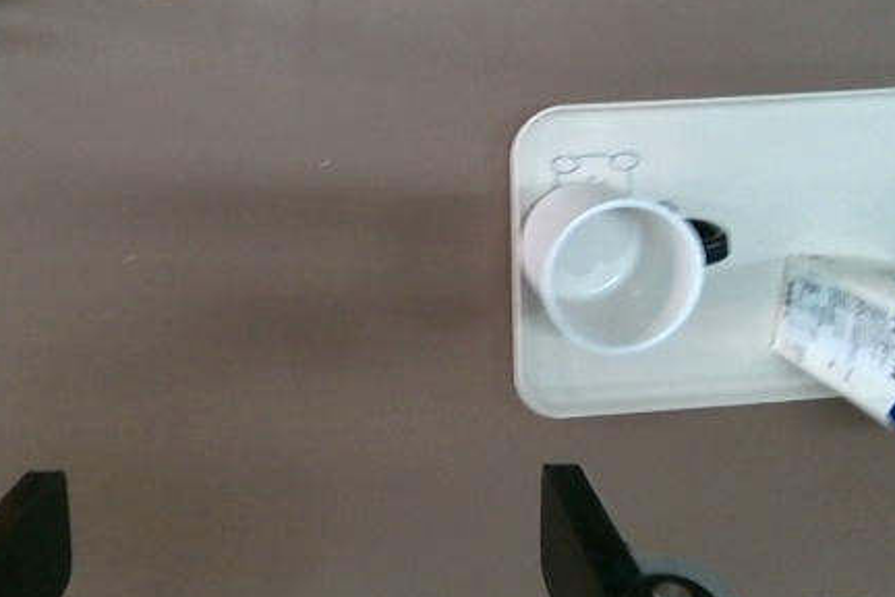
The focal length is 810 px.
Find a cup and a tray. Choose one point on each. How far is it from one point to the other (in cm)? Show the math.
Cup: pixel (614, 262), depth ≈ 56.0 cm
Tray: pixel (831, 173), depth ≈ 55.7 cm
Offset in the image plane ≈ 16.4 cm
Depth offset = 56.0 - 55.7 = 0.3 cm
Total distance = √(offset in the image plane² + depth offset²) = √(16.4² + 0.3²) = 16.4 cm
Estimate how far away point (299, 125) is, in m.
0.53
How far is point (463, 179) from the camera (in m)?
0.55
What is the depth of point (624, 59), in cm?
53.8
